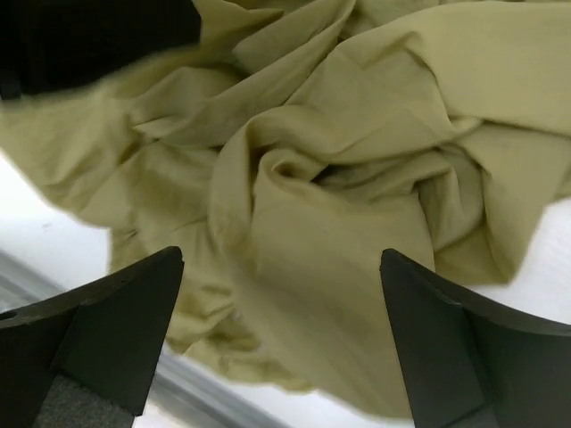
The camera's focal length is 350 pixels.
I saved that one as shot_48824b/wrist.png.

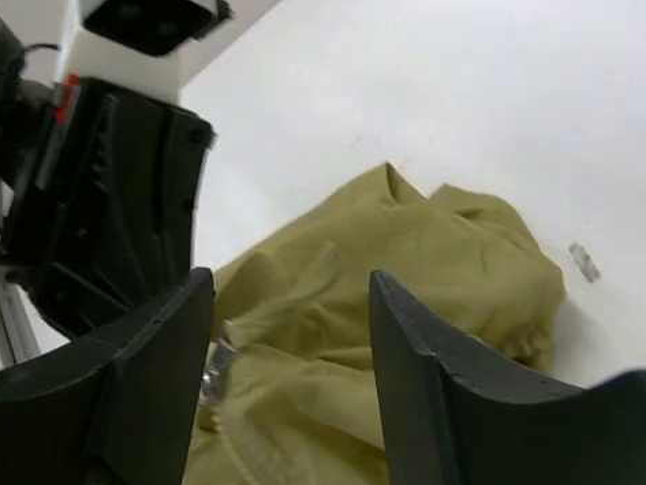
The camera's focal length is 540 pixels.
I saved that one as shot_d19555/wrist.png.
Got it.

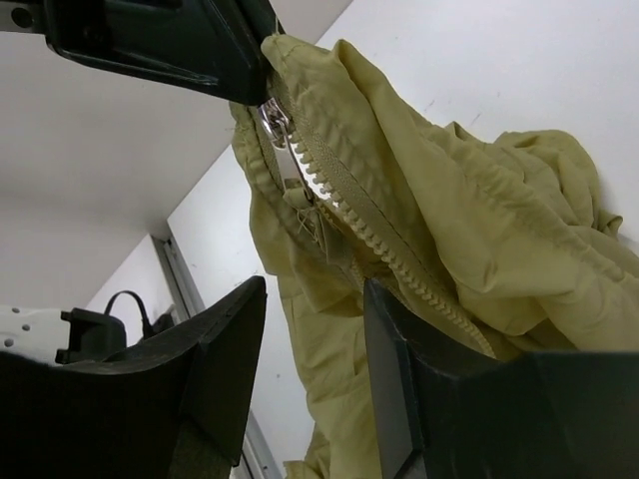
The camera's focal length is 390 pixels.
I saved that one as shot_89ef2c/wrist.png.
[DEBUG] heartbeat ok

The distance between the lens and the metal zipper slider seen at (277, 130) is 11.4 centimeters.
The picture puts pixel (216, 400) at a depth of 8.8 centimeters.
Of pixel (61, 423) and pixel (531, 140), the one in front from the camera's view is pixel (61, 423).
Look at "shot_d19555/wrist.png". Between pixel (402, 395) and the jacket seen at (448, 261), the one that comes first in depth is pixel (402, 395).
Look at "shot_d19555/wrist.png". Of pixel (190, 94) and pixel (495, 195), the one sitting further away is pixel (190, 94).
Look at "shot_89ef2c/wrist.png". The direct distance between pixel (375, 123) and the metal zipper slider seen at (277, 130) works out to 2.9 centimeters.
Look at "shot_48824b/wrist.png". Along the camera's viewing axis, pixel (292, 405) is 26.9 centimeters out.
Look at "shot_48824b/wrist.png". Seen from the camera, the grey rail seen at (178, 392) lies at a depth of 28.8 centimeters.
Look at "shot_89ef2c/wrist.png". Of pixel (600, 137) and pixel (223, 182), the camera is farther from pixel (223, 182).
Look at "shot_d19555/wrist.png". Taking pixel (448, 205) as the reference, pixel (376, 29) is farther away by 19.3 centimeters.
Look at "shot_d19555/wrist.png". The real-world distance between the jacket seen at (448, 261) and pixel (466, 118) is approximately 19.8 centimeters.
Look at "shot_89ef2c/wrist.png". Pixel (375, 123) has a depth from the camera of 10.9 centimeters.
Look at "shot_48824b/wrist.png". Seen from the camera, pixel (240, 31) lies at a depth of 19.3 centimeters.
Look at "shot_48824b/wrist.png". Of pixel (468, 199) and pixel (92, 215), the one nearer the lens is pixel (468, 199).
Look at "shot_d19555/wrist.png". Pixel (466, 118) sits 48.5 centimeters from the camera.
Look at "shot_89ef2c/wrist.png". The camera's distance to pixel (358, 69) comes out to 10.6 centimeters.
